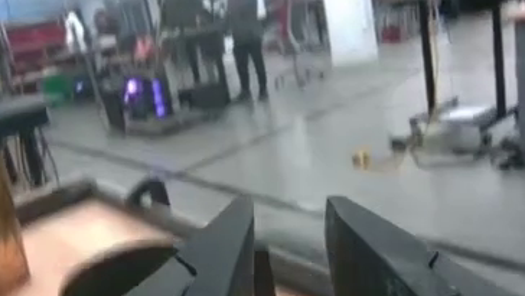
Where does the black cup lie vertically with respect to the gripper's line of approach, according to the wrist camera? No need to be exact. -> 14cm down
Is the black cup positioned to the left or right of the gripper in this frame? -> left
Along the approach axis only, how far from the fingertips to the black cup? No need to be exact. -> about 15cm
